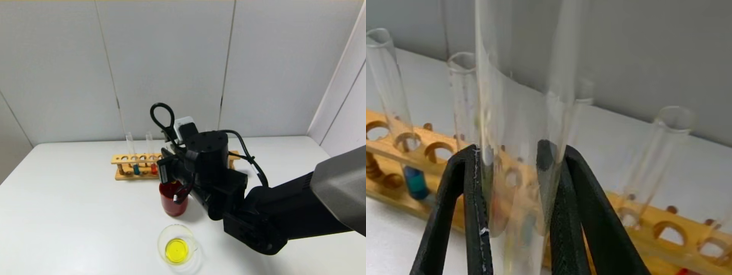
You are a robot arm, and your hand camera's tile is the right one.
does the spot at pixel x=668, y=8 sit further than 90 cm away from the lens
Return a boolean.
False
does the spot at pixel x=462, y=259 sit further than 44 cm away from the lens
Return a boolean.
False
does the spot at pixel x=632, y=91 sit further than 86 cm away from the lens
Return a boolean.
False
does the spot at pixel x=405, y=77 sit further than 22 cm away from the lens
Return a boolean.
True
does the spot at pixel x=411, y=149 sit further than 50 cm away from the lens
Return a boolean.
False
